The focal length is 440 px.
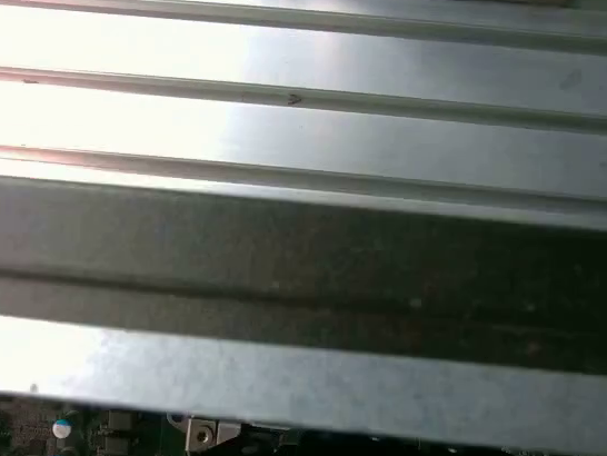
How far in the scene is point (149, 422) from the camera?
0.182m

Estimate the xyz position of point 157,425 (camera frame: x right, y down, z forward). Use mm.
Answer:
(-61, 82, 182)

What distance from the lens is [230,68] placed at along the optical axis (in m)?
0.219

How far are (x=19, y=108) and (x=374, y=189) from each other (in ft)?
0.583

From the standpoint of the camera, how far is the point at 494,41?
21.4 cm

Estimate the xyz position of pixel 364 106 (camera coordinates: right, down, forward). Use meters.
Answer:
(0.030, -0.059, 0.215)

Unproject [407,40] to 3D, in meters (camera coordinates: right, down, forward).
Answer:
(0.051, -0.092, 0.216)

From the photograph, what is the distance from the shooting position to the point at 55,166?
0.216 metres

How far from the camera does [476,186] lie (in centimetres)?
20.4

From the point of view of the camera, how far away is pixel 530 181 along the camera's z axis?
20.3 centimetres

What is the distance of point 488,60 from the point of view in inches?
8.37

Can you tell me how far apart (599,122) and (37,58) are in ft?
0.910

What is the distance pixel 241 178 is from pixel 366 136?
0.063 meters

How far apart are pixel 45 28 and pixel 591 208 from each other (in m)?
0.280

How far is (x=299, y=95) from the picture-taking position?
218mm

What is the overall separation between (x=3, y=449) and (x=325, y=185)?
7.06 inches

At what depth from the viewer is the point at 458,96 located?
21.2 centimetres

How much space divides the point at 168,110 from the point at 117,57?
0.039 meters
